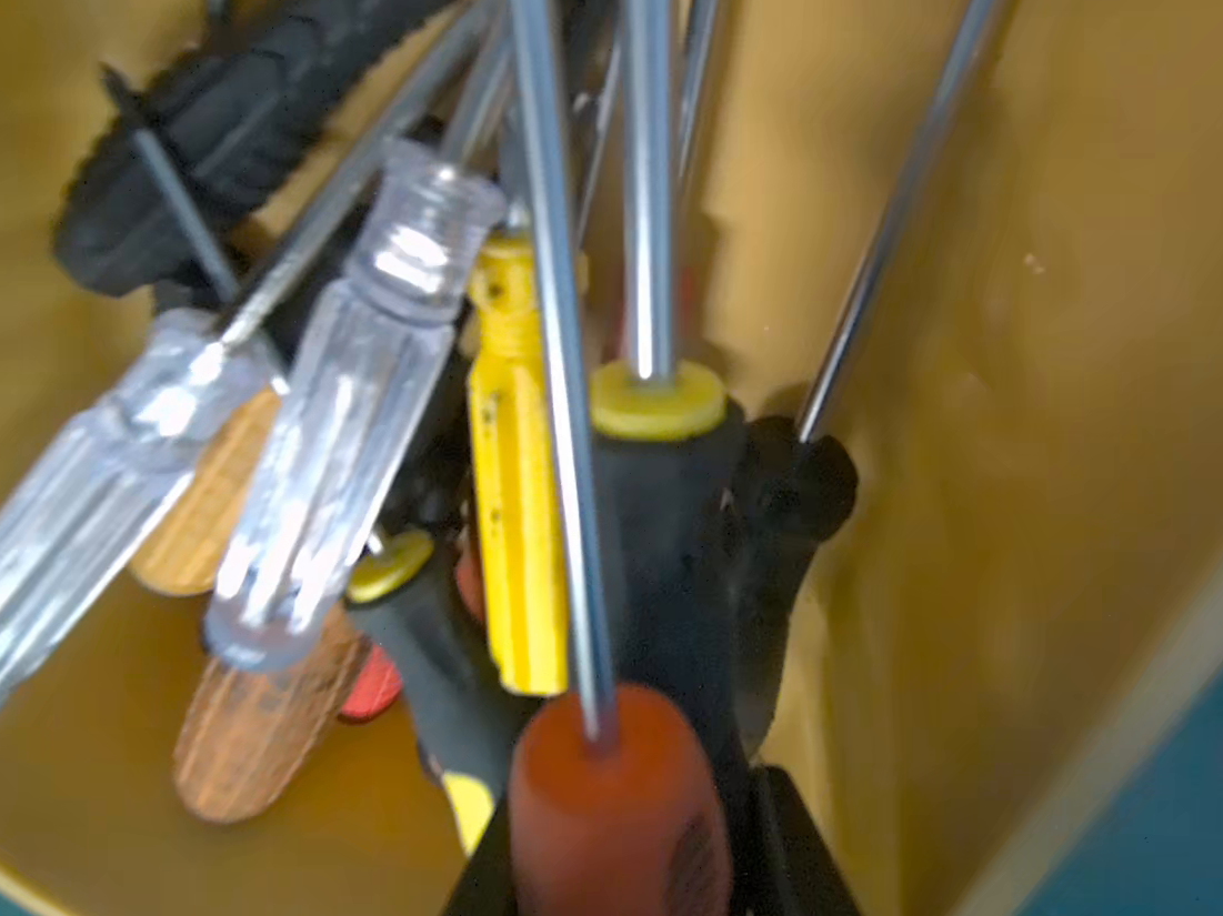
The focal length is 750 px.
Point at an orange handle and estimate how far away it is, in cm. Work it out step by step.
Position in the image: (618, 825)
Edges: (519, 907), (730, 887)
Apparent span = sqrt((730 - 519)^2 + (907 - 887)^2) = 212 px
Actual span: about 1.8 cm
Distance = focal length * actual span / apparent span = 750 * 1.8 / 212 = 6.4 cm
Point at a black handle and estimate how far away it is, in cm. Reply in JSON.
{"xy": [248, 93], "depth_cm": 9.8}
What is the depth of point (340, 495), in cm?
9.2
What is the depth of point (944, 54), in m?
0.095
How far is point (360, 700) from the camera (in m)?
0.143
